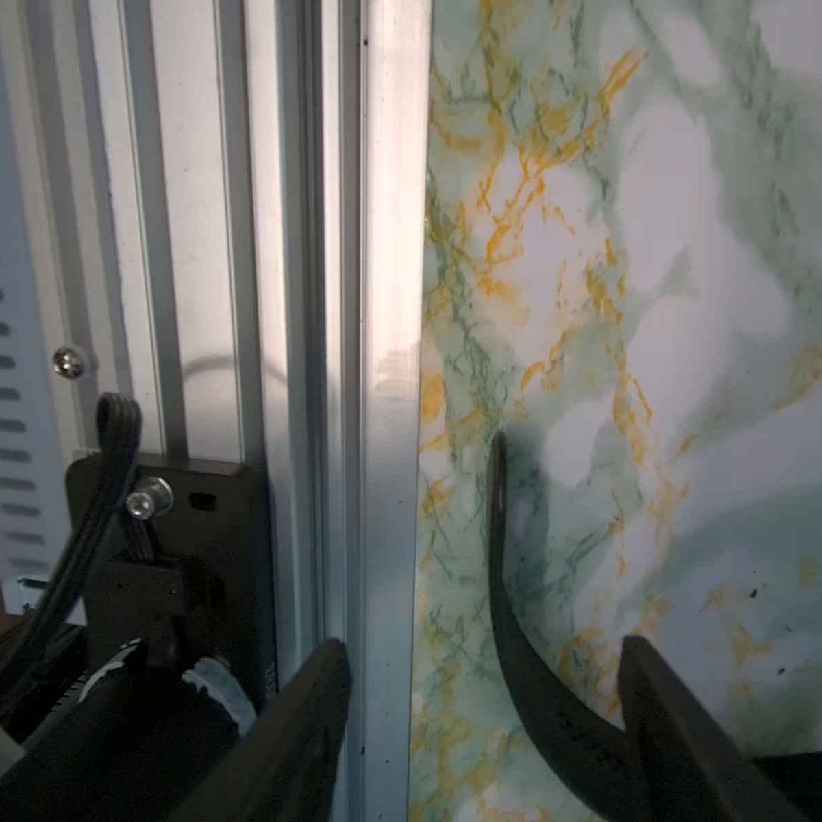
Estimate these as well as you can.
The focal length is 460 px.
To line the gripper up with the aluminium rail @ (x=287, y=285), it should move 57 millimeters left and 55 millimeters up.
From the fingertips, the distance to the inner belt @ (x=497, y=569) comes to 54 millimeters.
The picture puts the aluminium rail @ (x=287, y=285) at a depth of 141 millimeters.
